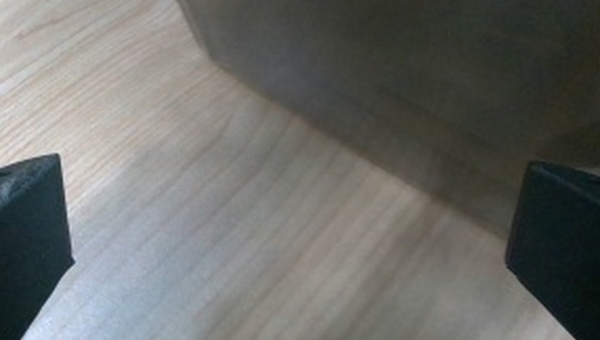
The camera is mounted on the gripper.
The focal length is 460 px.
| the surface at column 173, row 152 observed depth | 15.7 centimeters |
| depth to the surface at column 294, row 213 | 14.8 centimeters |
| depth to the surface at column 76, row 150 | 15.7 centimeters |
| camera range gap the surface at column 263, row 192 over the surface at column 567, row 284 | 6.9 centimeters |
| lens-to-surface at column 580, row 179 distance | 8.2 centimeters |
